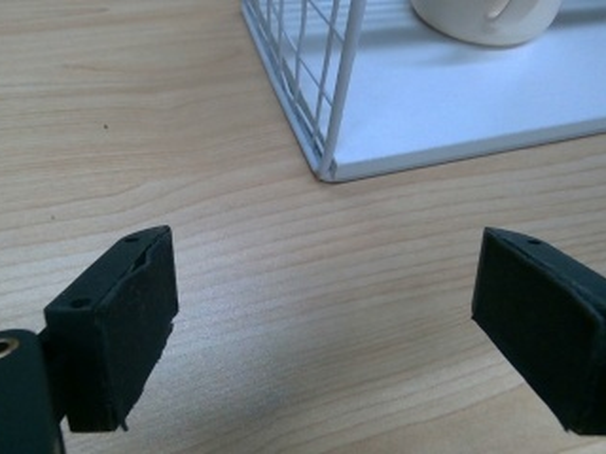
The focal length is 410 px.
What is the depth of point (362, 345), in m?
0.145
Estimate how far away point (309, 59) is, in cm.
21.8
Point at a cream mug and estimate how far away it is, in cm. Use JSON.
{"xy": [491, 23], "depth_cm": 21.8}
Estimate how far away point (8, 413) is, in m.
0.050
